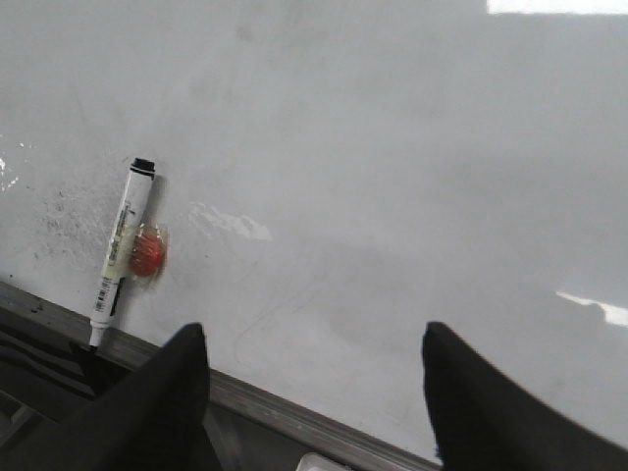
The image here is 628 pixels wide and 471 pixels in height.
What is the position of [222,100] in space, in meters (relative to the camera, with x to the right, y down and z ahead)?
(-0.064, -0.083, 0.320)

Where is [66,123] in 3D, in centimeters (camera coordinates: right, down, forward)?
(-19.5, -7.9, 37.6)

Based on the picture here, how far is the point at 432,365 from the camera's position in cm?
10.4

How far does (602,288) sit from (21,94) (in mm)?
436

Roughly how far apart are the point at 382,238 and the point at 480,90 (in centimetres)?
9.5

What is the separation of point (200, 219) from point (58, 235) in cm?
13.3

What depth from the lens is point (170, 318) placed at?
0.333 meters

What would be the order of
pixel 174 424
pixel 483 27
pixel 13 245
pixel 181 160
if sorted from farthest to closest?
1. pixel 13 245
2. pixel 181 160
3. pixel 483 27
4. pixel 174 424

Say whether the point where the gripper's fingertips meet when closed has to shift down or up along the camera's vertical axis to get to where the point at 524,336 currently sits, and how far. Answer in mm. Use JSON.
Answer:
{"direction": "down", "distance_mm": 24}

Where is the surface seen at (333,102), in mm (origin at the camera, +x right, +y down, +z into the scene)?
(9, -74, 289)

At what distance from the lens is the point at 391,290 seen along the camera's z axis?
0.892 feet

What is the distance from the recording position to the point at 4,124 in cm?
40.5

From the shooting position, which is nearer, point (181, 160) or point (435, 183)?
point (435, 183)

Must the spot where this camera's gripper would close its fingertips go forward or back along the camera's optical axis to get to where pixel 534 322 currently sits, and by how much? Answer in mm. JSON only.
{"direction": "forward", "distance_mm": 126}

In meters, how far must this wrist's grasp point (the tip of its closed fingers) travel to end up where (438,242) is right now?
0.160

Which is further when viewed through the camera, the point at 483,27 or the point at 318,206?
the point at 318,206

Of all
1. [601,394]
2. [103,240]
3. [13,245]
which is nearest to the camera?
[601,394]

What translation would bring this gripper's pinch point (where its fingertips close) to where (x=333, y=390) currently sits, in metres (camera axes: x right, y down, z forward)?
(0.008, 0.065, 0.167)

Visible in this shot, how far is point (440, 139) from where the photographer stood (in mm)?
263

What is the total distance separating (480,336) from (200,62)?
0.247 metres

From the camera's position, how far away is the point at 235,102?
0.316 m

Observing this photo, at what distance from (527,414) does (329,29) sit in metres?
0.262

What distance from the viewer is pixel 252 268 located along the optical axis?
0.309 m

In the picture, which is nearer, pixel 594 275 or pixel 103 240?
pixel 594 275

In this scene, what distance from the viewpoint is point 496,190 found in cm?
25.1

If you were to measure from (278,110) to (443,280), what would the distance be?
5.69 inches

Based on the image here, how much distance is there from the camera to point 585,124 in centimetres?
23.5
